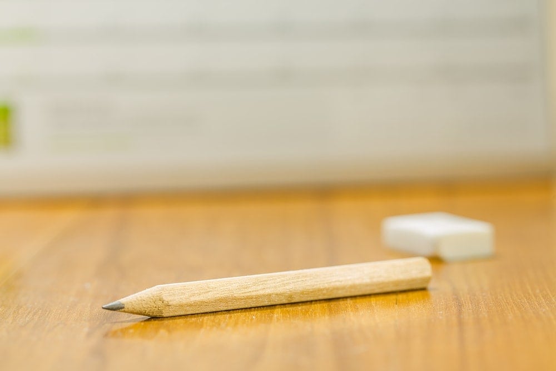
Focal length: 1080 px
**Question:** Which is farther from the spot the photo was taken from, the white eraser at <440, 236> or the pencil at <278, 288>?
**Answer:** white eraser

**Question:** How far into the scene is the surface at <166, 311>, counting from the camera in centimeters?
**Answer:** 23.6

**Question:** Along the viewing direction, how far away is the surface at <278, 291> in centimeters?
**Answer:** 24.4

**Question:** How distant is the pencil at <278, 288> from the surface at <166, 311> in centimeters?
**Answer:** 2.6

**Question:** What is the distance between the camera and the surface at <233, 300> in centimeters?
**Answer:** 24.1

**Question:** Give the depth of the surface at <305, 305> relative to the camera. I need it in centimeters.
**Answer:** 24.7

